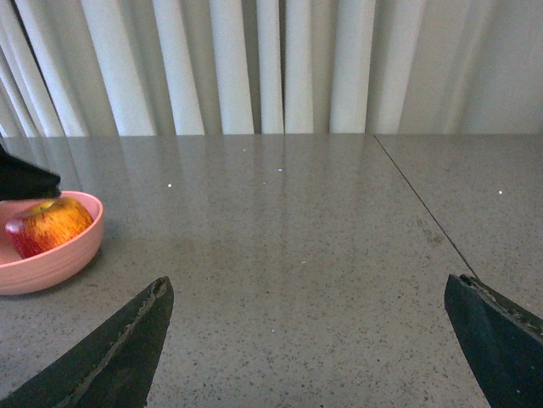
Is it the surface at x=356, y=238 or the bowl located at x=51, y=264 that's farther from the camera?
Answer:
The farther one is the surface at x=356, y=238.
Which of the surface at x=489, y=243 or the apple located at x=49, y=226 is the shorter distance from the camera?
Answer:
That's the apple located at x=49, y=226.
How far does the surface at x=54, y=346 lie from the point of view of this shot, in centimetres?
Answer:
It's roughly 26.5 cm from the lens.
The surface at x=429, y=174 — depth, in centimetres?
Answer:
I'd say 53.7 cm.
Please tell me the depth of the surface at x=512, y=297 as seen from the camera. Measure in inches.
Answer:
Roughly 12.0 in from the viewpoint.
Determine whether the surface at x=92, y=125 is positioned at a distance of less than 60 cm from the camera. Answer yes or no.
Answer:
No.
